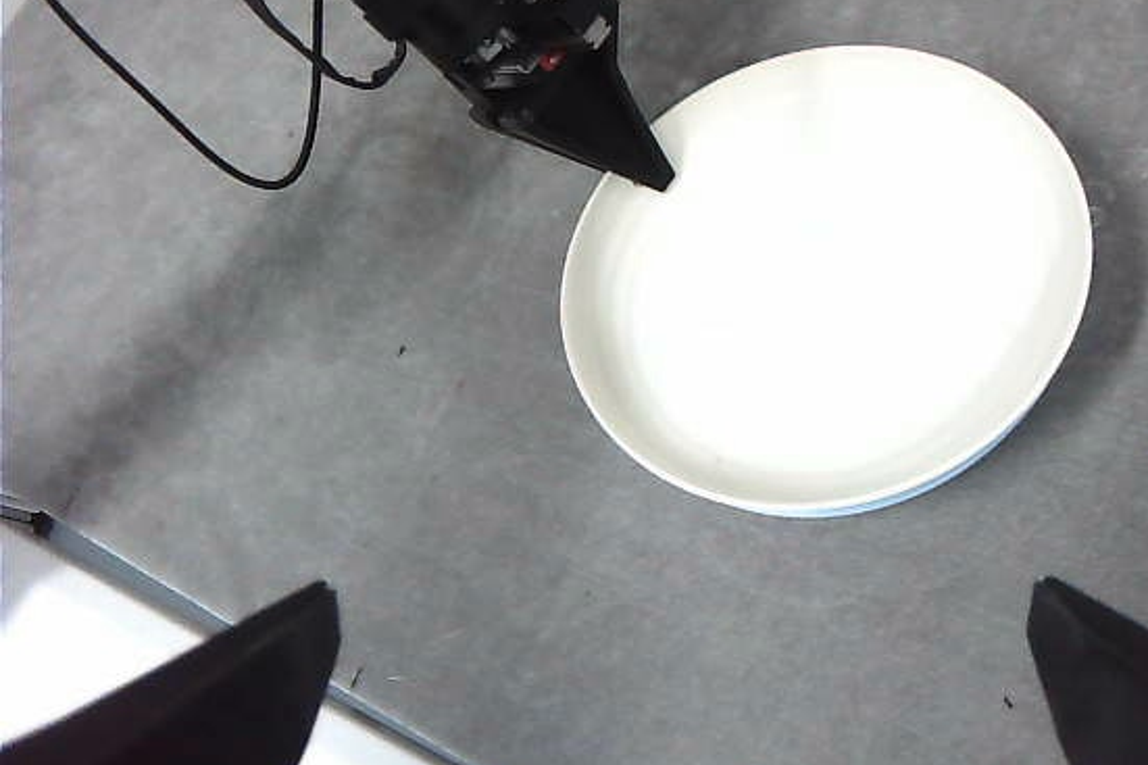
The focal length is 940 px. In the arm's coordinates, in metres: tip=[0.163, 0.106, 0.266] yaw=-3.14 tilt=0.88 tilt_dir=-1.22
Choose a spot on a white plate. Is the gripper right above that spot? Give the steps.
White plate: at (807, 330)
Spot straight below the gripper: (946, 751)
Error right in the image ≈ -0.037 m
Error up in the image ≈ 0.162 m
Image right, in the arm's axes = (cos(yaw), sin(yaw)) = (cos(-3.14), sin(-3.14)) = (-1.000, -0.002)
Image up, in the arm's axes = (-sin(yaw), cos(yaw)) = (0.002, -1.000)
Move = error right × image right + error up × image up = -0.037 × (-1.000, -0.002) + 0.162 × (0.002, -1.000) = (0.037, -0.162) m
New position = tip + move = (0.163, 0.106) + (0.037, -0.162) = (0.200, -0.056) m
Length of the move = √(0.037² + (-0.162)²) = 0.166 m
Lined up (within 0.02 m)? 0.166 ≥ 0.02, so no
